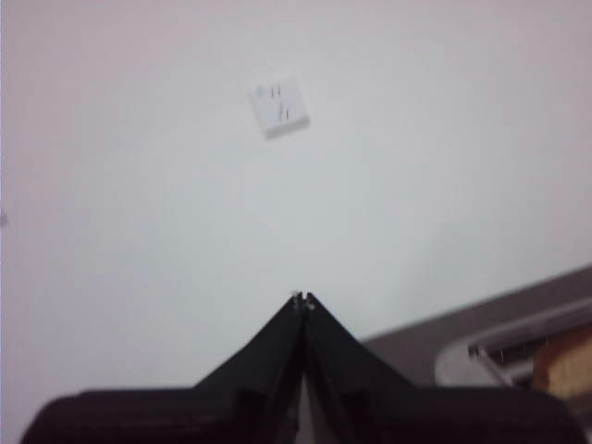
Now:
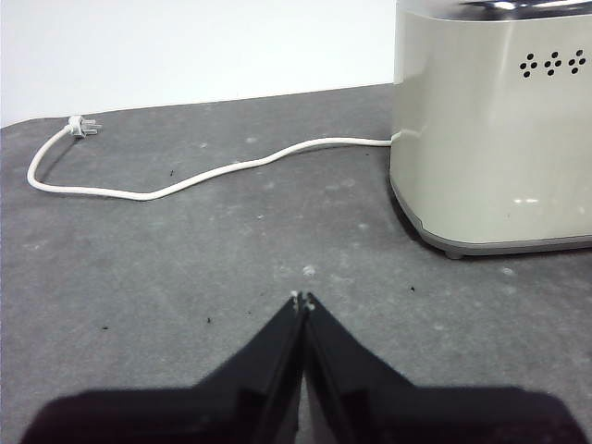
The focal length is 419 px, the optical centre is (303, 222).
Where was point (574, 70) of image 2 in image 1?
out of view
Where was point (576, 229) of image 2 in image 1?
out of view
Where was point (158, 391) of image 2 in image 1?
on the gripper
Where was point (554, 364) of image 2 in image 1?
out of view
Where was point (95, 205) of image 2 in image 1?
out of view
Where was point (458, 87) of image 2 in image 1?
out of view
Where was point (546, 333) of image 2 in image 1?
out of view
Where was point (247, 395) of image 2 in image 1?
on the gripper
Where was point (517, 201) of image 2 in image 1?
out of view
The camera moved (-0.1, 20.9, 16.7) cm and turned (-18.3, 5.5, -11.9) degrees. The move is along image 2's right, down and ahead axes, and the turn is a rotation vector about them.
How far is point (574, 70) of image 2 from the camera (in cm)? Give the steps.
In image 1: out of view, so can't triangulate
Estimated depth ≈ 23.6 cm
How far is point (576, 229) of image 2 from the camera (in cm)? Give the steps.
In image 1: out of view, so can't triangulate
Estimated depth ≈ 29.8 cm
